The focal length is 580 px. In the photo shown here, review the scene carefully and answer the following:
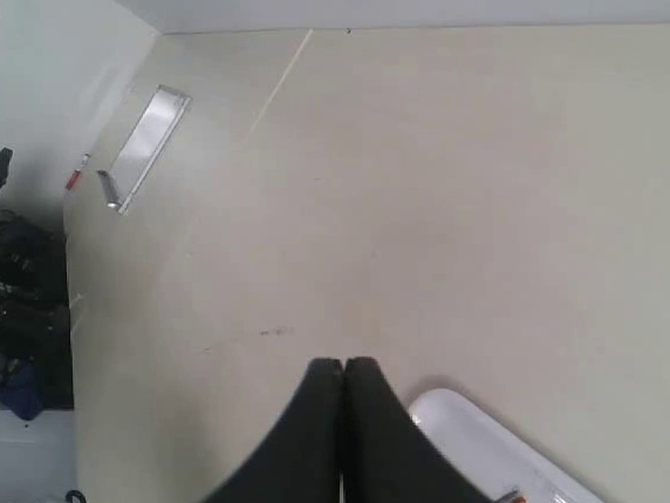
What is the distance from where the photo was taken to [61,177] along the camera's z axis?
203.6 cm

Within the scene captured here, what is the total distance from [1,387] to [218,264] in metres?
0.746

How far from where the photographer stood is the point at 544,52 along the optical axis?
0.451m

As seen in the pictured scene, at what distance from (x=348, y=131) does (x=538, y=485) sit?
43.0cm

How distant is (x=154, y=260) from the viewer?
37.95 inches

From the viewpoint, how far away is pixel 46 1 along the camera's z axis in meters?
1.812

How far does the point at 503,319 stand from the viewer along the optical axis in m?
0.366

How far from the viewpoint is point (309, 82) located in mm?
786

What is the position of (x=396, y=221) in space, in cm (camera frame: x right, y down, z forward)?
(5.3, -2.6, 49.8)

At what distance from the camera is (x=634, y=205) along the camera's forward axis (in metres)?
0.332

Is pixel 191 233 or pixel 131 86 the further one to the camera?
pixel 131 86

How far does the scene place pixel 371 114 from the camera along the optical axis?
61.3cm

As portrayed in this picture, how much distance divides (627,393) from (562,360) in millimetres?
40

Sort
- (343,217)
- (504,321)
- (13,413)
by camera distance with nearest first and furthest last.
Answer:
(504,321) < (343,217) < (13,413)

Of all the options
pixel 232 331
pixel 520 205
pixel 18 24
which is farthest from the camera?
pixel 18 24

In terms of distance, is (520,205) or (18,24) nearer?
(520,205)

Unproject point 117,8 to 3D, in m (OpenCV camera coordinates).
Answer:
(-0.712, -0.795, 1.901)

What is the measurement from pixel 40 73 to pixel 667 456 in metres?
2.069

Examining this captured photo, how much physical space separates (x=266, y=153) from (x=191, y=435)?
1.251ft

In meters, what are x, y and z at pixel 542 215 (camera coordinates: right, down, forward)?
(0.137, -0.024, 0.379)

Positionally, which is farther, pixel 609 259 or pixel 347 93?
pixel 347 93

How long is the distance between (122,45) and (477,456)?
6.478ft

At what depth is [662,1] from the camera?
35.6 centimetres
